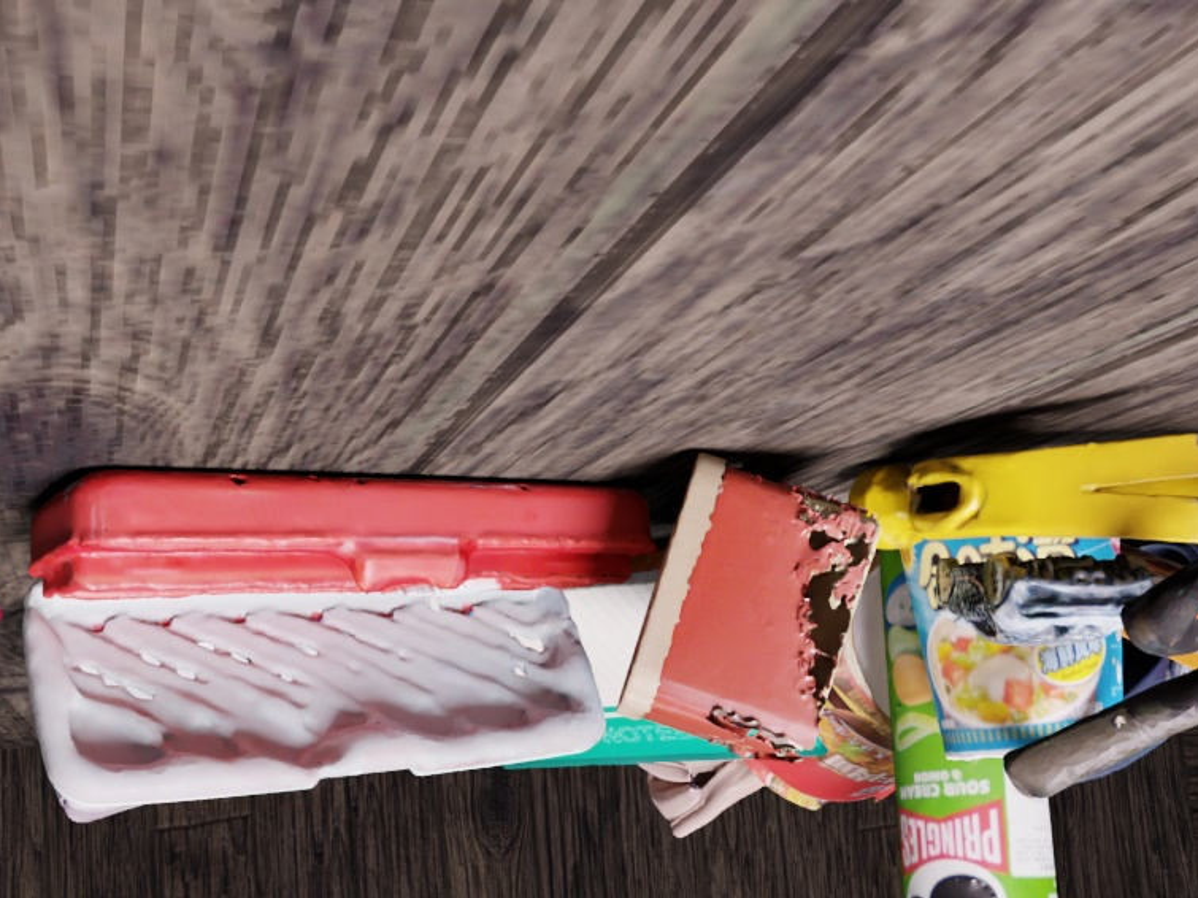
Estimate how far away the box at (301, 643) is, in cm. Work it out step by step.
Edges: (29, 564), (652, 564)
True size ≈ 20.5 cm
Size in the image = 652 − 29 = 623 px
Focal length ≈ 1460 px
Distance from the camera = focal length × true size ÷ size in the image = 1460 × 20.5 ÷ 623 = 48.0 cm
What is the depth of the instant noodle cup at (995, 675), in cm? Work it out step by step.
Edges: (998, 537), (998, 758)
True size ≈ 9.0 cm
Size in the image = 758 − 537 = 221 px
Distance from the camera = focal length × true size ÷ size in the image = 1460 × 9.0 ÷ 221 = 59.5 cm
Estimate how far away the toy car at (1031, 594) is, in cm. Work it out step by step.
Edges: (931, 574), (1161, 577)
True size ≈ 7.6 cm
Size in the image = √((1161 − 931)² + (577 − 574)²) = 230 px
Distance from the camera = focal length × true size ÷ size in the image = 1460 × 7.6 ÷ 230 = 48.2 cm
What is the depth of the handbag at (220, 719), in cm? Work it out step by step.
Edges: (36, 723), (357, 674)
True size ≈ 16.2 cm
Size in the image = √((357 − 36)² + (723 − 674)²) = 325 px
Distance from the camera = focal length × true size ÷ size in the image = 1460 × 16.2 ÷ 325 = 72.8 cm
